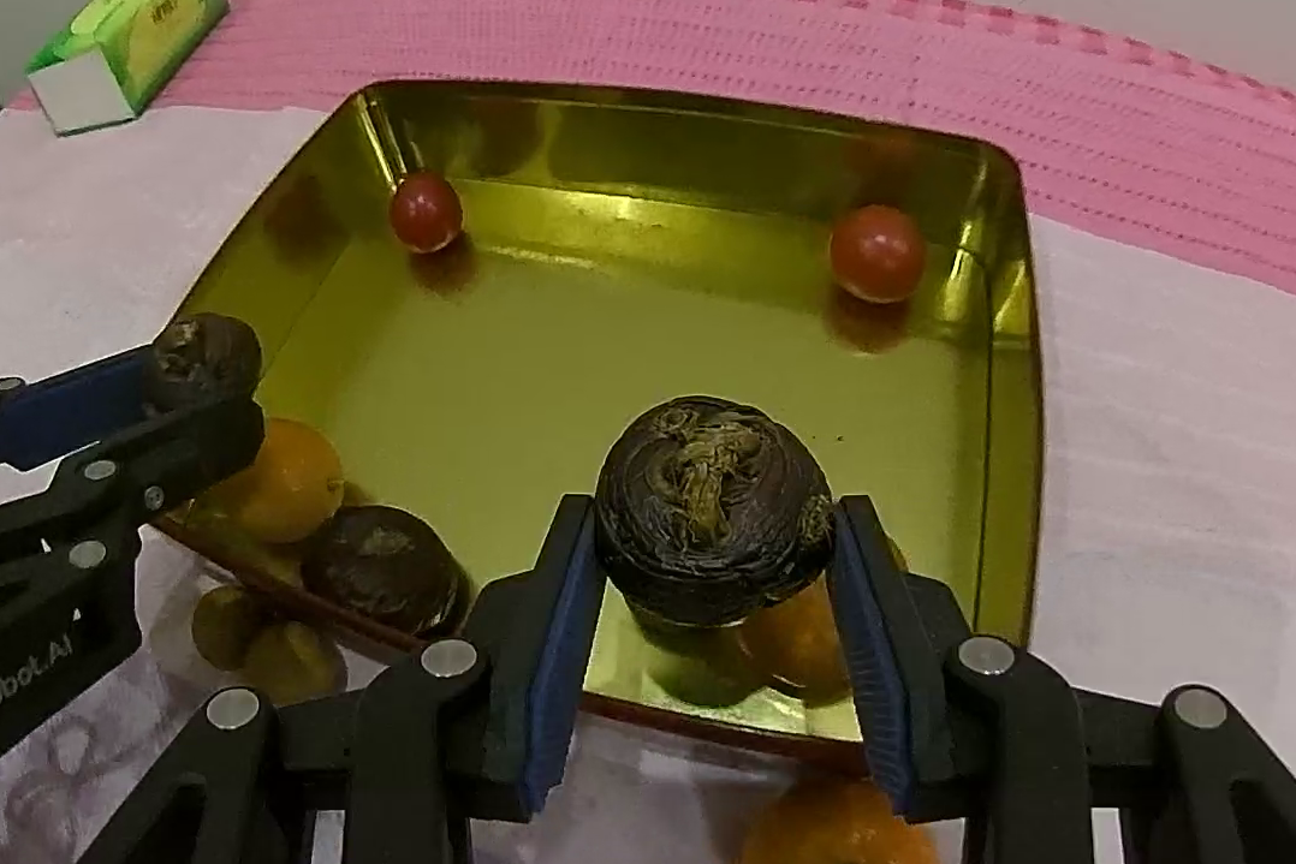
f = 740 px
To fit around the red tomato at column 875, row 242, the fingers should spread 3 cm.
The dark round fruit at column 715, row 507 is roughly 4 cm across.
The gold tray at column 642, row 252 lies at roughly 25 cm from the camera.
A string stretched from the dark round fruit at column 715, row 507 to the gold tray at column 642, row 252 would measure 16 cm.
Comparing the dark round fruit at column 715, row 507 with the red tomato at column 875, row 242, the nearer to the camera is the dark round fruit.
